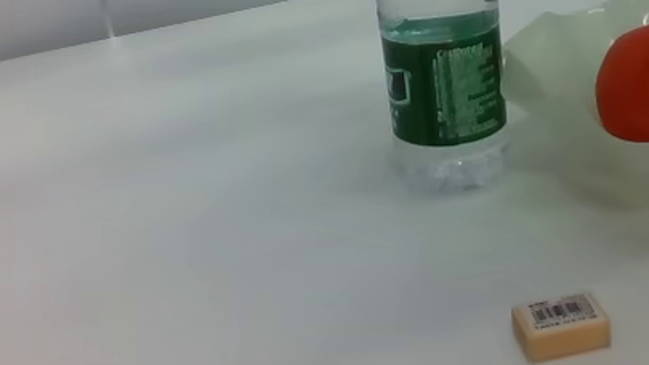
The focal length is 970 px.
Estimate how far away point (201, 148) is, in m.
0.584
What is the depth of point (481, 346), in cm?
37.2
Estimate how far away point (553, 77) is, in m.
0.539
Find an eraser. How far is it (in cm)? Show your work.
Position in the image: (560, 327)
Opposite edges: (516, 336), (607, 319)
Apparent size = √((607 − 516)² + (336 − 319)²) = 93 px
True size ≈ 3.4 cm
Distance from the camera = focal length × true size / apparent size = 970 × 3.4 / 93 = 35.5 cm
